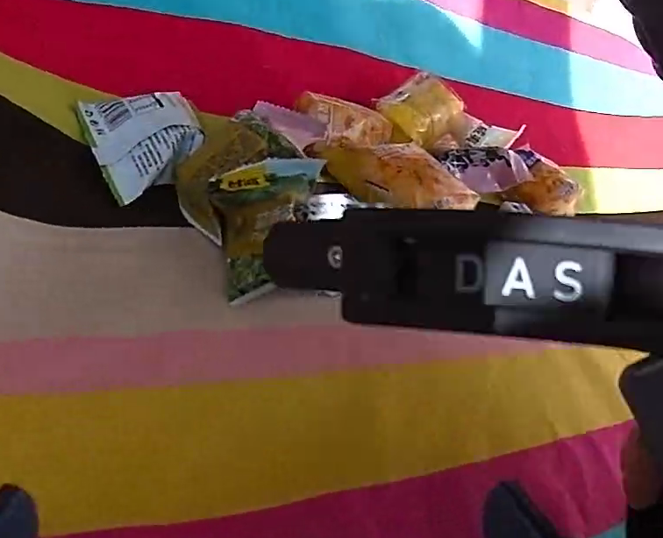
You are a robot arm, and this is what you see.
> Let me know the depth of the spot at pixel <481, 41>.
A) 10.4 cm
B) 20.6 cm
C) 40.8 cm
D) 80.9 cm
C) 40.8 cm
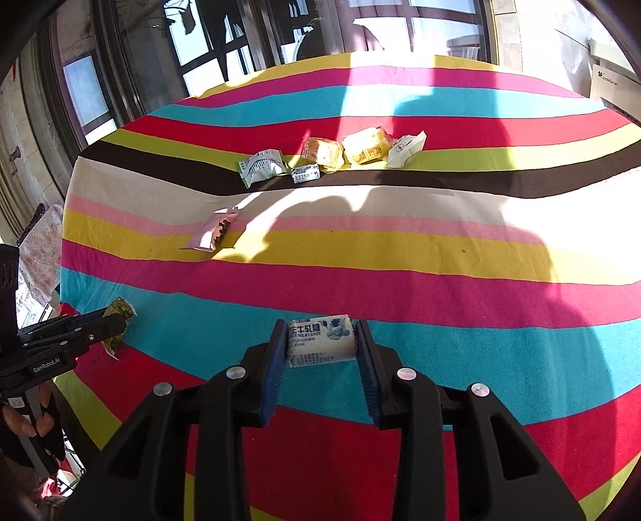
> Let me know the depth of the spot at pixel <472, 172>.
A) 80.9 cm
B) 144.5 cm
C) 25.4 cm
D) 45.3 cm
C) 25.4 cm
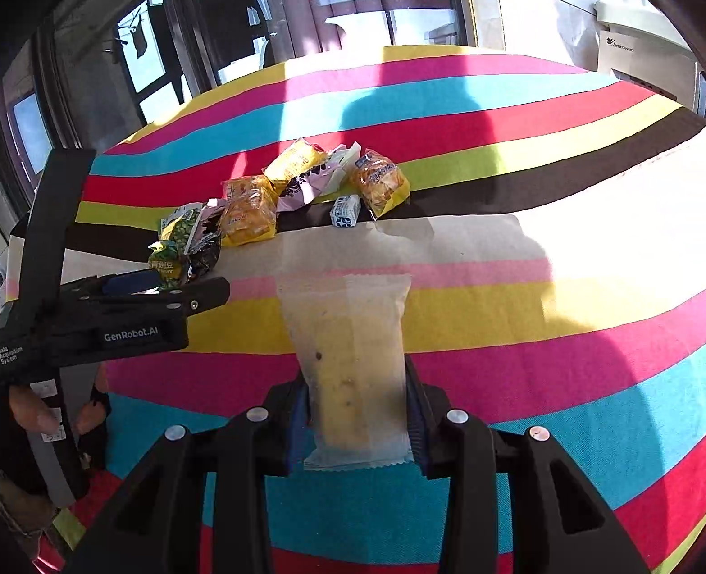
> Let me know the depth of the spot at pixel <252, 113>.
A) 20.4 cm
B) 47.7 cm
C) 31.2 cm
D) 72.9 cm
C) 31.2 cm
